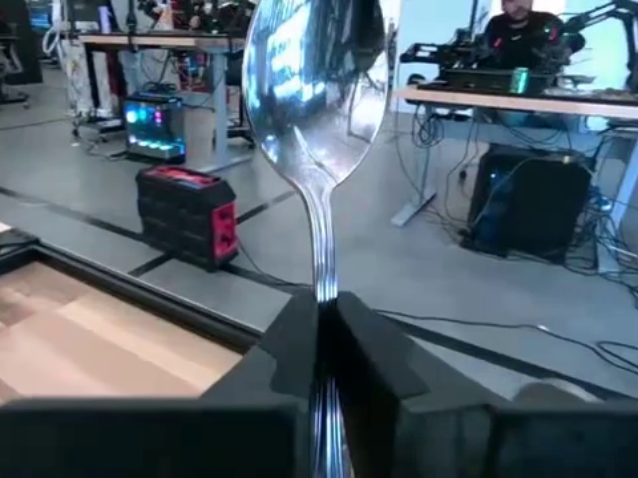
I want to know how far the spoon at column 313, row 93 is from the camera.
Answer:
roughly 11.2 cm
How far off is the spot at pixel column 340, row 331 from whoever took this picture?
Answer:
roughly 8.6 cm
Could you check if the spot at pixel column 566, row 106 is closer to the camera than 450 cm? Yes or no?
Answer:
yes
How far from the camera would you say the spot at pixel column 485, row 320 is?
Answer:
roughly 170.1 cm
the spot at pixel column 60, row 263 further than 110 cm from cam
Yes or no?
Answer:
no
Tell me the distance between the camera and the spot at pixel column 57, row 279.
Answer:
roughly 50.8 cm
